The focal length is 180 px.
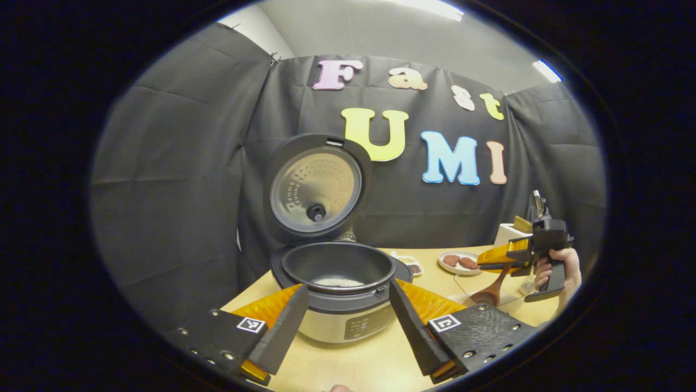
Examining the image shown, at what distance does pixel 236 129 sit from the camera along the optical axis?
2.231 feet

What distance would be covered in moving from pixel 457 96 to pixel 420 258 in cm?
113.9

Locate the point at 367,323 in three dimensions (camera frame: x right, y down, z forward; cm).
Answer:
(2.7, 20.1, 19.0)

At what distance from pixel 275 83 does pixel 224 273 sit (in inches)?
48.64

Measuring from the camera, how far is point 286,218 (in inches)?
14.05

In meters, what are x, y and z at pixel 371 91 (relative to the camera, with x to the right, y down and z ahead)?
(0.133, -0.727, 0.834)

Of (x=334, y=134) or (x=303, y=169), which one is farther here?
(x=334, y=134)

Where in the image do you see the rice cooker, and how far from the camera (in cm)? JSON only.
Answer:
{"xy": [342, 313], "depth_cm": 17.6}

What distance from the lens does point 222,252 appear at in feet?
1.996

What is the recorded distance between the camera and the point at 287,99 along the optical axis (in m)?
0.801

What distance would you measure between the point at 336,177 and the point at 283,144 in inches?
6.11

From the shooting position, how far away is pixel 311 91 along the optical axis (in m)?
0.817

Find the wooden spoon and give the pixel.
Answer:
(490, 294)

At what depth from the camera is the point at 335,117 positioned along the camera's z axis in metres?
0.830

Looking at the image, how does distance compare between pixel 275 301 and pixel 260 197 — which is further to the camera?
pixel 260 197

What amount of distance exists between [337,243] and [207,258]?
0.614 meters

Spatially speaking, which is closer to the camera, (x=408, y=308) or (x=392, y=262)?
(x=408, y=308)

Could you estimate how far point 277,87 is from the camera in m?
0.782

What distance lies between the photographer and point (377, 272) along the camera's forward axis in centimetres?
35.6
